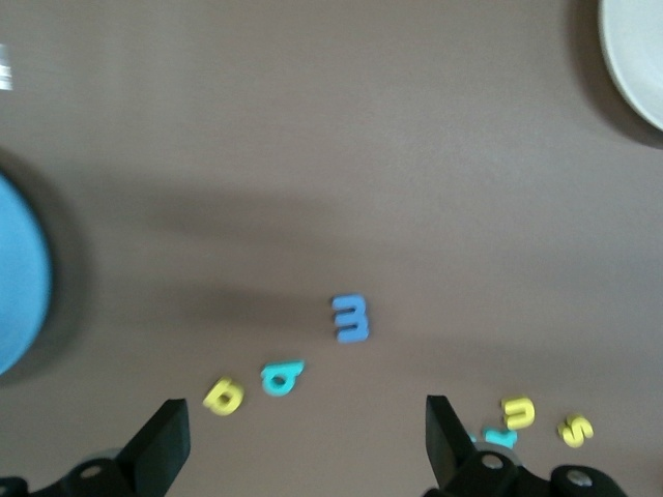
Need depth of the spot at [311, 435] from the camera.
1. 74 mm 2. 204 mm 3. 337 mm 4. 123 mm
3. 337 mm

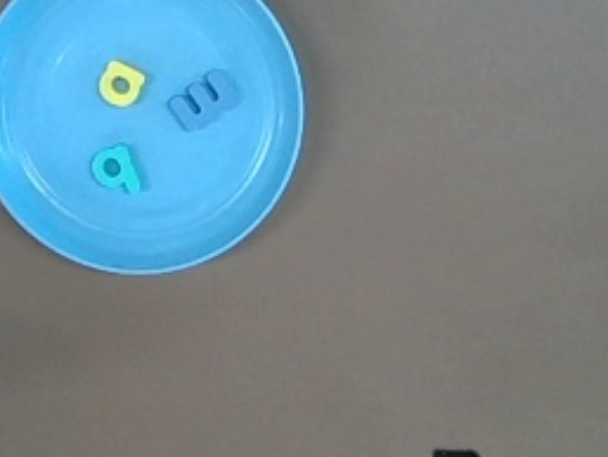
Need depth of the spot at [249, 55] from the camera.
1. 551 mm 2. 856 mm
1. 551 mm

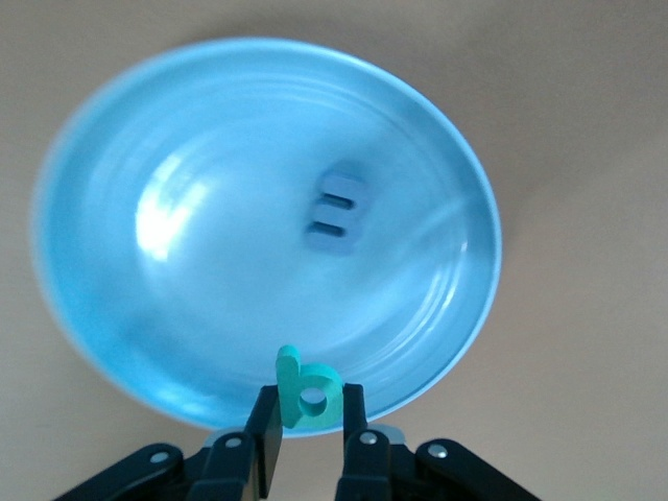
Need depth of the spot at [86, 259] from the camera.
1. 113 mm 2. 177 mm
2. 177 mm

